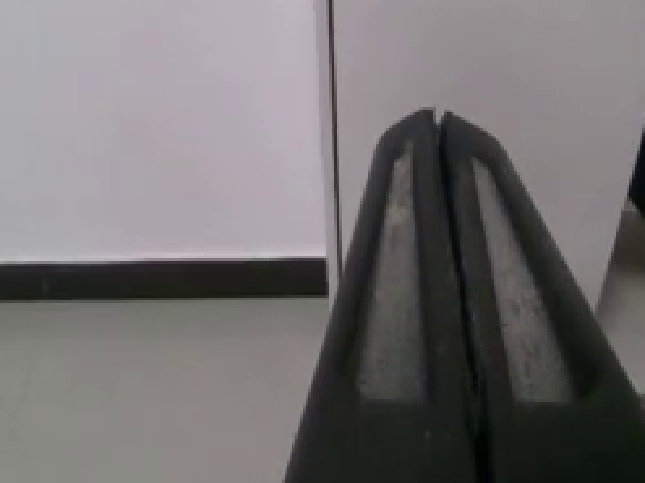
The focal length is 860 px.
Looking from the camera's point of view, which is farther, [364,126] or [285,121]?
[285,121]

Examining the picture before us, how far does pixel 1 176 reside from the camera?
0.984 metres

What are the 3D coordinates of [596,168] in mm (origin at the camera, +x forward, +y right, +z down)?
(638, 209, -56)

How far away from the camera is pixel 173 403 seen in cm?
101.9

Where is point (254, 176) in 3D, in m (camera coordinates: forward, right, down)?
(0.981, -0.077, -0.075)

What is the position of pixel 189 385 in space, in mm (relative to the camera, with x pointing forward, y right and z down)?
(1033, -156, 168)

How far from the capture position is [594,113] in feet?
1.960

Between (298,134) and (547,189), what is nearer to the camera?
(547,189)

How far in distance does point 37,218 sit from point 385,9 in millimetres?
637

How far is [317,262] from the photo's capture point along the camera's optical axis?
105.8 centimetres

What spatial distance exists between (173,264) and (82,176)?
163 mm

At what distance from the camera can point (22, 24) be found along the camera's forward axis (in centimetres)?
84.4

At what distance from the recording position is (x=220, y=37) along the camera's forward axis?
850mm

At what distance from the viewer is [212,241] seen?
1058 millimetres

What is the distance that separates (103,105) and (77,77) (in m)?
0.042

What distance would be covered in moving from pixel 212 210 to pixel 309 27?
0.278m

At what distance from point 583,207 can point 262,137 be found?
1.297ft

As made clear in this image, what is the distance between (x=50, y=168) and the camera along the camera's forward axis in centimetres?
97.7

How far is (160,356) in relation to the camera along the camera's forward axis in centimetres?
105.6

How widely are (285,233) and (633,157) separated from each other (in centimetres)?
50.4

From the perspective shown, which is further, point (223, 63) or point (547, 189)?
point (223, 63)
